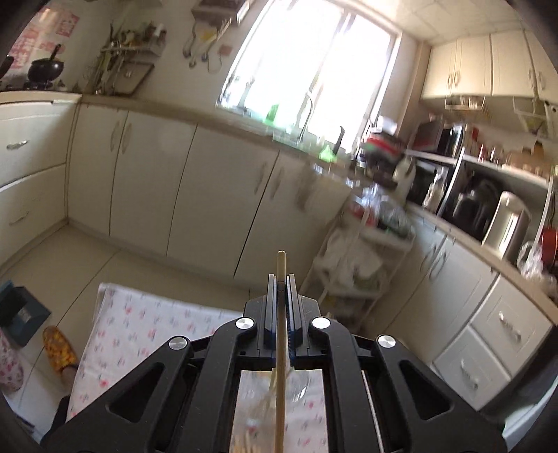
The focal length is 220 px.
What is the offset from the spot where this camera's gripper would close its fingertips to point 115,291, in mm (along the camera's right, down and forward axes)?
(-311, 89, 182)

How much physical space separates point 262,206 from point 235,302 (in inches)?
20.00

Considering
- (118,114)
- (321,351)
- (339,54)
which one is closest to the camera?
(321,351)

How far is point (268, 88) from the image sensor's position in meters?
1.29

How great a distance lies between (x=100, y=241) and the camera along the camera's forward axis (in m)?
0.92

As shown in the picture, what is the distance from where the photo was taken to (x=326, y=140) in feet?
4.79

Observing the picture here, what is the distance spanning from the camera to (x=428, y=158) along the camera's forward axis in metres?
1.08

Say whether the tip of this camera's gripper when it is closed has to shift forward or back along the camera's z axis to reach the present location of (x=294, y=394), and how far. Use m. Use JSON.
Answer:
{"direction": "forward", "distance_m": 0.148}

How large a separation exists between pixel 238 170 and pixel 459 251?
39.93 inches

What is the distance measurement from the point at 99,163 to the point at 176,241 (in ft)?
1.95

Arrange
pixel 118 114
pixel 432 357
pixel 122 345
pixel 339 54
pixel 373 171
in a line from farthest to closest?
pixel 339 54, pixel 373 171, pixel 118 114, pixel 432 357, pixel 122 345

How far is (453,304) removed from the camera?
24.14 inches

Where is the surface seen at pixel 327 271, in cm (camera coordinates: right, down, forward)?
(21.8, 19.8, 91.5)

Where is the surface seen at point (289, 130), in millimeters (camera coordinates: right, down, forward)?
(83, -671, 1388)

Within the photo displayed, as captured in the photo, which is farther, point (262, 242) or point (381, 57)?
point (381, 57)

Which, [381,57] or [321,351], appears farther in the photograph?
[381,57]

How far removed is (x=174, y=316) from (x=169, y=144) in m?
0.75

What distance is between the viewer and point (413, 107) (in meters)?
1.27

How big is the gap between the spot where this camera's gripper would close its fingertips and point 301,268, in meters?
0.99

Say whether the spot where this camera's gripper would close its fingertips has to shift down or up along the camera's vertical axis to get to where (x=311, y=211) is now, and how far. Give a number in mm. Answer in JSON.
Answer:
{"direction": "up", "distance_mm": 97}

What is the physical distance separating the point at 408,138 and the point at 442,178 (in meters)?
0.62

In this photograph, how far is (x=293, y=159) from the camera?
2.927ft

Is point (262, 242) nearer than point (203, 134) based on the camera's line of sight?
No

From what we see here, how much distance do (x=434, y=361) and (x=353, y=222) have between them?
0.72 metres

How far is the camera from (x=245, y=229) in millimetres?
995

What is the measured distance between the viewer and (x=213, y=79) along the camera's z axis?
114.1 centimetres

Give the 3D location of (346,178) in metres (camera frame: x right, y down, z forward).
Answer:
(0.304, -0.215, 0.901)
